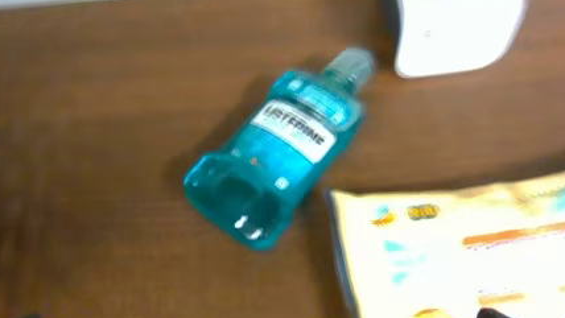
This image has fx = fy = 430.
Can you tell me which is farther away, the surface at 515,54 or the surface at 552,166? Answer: surface at 515,54
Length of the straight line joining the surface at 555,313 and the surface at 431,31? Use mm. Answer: 211
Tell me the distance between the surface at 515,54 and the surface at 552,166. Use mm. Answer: 114
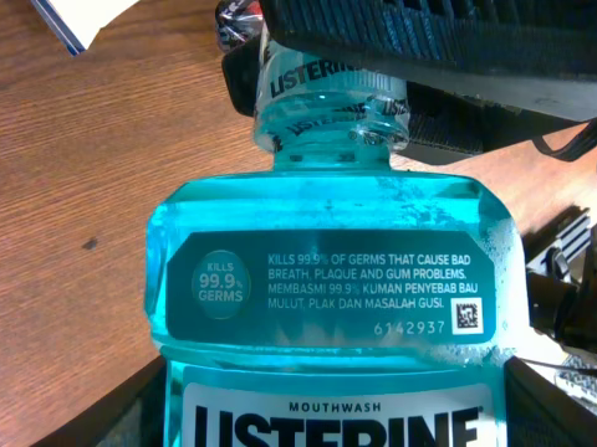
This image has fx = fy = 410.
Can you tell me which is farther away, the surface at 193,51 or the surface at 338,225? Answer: surface at 193,51
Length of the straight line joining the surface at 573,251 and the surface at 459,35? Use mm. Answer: 622
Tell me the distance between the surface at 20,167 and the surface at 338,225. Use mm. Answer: 230
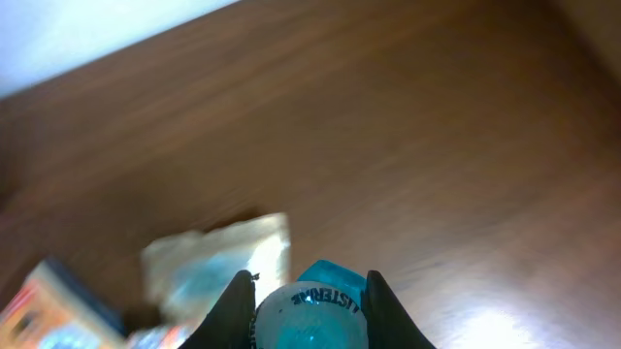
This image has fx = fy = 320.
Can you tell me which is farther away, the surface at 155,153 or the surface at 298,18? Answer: surface at 298,18
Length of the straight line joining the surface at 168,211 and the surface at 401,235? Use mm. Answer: 268
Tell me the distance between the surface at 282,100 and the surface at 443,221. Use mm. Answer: 247
